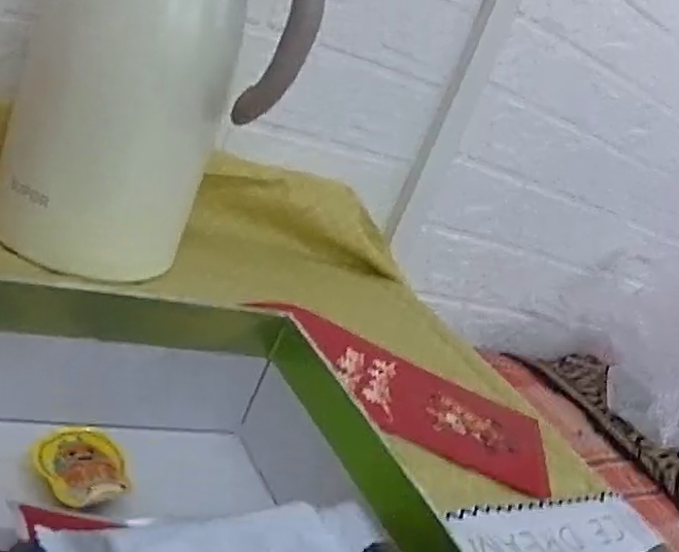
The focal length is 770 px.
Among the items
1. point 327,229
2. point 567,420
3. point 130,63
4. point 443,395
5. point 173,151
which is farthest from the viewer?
point 567,420

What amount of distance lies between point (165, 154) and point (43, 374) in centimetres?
18.8

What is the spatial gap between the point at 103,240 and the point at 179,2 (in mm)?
149

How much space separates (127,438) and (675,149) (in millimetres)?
817

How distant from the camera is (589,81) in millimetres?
765

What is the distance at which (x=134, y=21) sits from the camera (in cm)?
40.3

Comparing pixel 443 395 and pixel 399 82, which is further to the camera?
pixel 399 82

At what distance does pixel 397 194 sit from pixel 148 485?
1.522ft

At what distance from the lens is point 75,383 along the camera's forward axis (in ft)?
0.988

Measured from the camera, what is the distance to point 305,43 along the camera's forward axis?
0.415 metres

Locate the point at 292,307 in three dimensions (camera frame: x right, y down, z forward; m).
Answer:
(-0.032, 0.021, 0.519)

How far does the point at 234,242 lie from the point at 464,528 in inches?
12.10

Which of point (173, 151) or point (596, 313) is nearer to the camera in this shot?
point (173, 151)

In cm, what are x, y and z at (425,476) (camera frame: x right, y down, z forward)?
(4.7, 10.5, 40.0)

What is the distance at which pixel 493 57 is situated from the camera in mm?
679

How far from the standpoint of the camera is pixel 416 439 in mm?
429

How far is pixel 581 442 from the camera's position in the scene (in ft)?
2.356

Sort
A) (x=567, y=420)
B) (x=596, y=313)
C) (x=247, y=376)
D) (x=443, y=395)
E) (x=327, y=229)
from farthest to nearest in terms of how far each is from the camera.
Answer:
(x=596, y=313) → (x=567, y=420) → (x=327, y=229) → (x=443, y=395) → (x=247, y=376)

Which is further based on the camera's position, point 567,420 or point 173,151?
point 567,420

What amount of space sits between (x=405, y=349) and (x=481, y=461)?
12.8 centimetres

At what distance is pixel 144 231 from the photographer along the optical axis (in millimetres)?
460

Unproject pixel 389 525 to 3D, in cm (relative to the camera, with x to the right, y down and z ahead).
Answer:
(1.9, 8.8, 26.2)

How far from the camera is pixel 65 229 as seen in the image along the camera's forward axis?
436 millimetres
